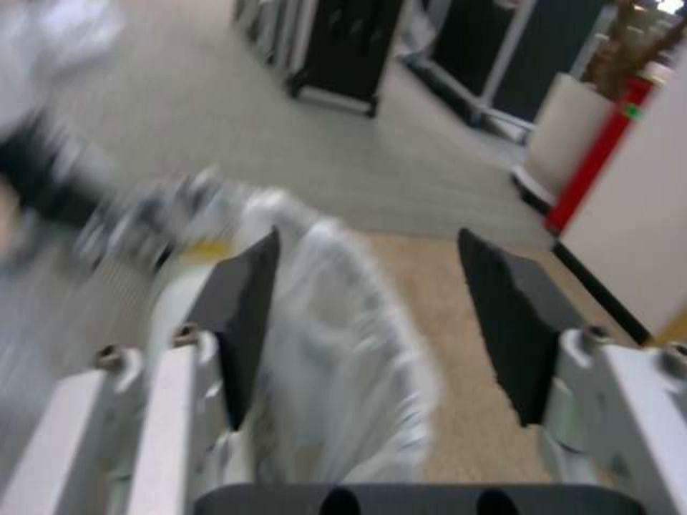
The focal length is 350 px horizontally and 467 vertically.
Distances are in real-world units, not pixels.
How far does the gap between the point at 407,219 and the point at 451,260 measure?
191 mm

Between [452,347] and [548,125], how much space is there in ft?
4.226

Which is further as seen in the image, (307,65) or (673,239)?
(307,65)

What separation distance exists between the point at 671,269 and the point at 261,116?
5.048 ft

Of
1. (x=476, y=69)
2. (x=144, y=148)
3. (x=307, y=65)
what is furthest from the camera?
(x=476, y=69)

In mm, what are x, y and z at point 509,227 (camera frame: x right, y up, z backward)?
(680, 88, -1418)

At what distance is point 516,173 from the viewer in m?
1.797

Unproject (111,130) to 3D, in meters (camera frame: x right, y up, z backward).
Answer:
(-0.699, 0.283, -1.026)

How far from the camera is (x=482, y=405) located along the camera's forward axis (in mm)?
731

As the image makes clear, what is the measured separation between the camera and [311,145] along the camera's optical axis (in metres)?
1.378

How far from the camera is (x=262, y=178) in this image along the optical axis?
1.100 metres

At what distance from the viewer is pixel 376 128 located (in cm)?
176.4

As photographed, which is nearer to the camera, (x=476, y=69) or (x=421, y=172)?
(x=421, y=172)

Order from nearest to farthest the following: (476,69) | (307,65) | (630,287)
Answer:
(630,287)
(307,65)
(476,69)

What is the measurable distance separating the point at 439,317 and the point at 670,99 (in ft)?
3.352

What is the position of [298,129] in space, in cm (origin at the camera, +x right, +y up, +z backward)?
(-19.3, 40.1, -144.7)

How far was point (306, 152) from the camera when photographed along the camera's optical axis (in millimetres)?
1324

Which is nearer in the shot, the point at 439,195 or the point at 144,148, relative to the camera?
the point at 144,148

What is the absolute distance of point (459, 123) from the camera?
236.6 cm

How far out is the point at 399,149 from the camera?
1640mm

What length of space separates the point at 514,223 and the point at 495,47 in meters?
1.175

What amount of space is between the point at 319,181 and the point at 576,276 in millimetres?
1030

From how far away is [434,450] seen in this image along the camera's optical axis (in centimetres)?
62.4
